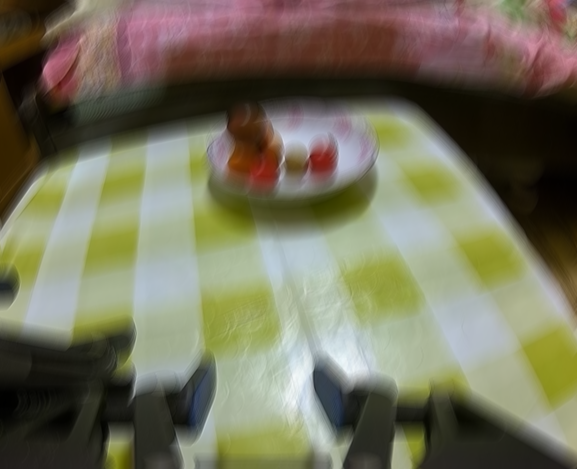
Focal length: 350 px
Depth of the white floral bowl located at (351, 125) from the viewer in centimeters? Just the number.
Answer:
39.3
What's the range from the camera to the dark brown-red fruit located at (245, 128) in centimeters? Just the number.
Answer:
34.0
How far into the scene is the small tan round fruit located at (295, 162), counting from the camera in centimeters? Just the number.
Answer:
35.2
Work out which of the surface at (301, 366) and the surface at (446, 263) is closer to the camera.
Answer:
surface at (301, 366)
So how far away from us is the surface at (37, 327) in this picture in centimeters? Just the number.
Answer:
23.4
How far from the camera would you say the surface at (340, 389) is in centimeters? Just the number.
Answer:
9.7
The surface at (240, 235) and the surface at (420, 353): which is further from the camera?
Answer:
surface at (240, 235)
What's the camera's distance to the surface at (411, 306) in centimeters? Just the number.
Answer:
24.4
